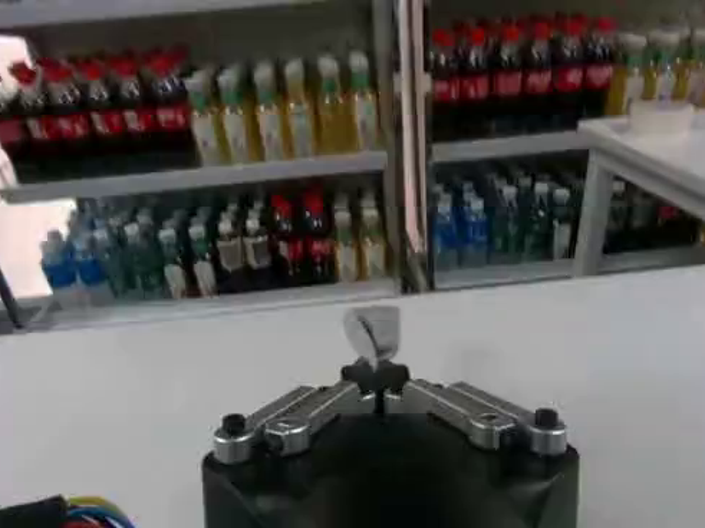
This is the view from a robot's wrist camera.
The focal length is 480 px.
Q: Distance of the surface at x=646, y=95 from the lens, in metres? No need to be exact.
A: Depth: 1.09 metres.
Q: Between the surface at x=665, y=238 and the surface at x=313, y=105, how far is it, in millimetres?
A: I'd say 974 millimetres.
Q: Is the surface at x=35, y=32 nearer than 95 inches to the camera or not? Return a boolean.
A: true
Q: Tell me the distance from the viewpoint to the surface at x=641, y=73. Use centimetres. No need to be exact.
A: Close to 107 centimetres.
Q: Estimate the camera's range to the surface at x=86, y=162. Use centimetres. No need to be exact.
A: The surface at x=86, y=162 sits about 111 centimetres away.
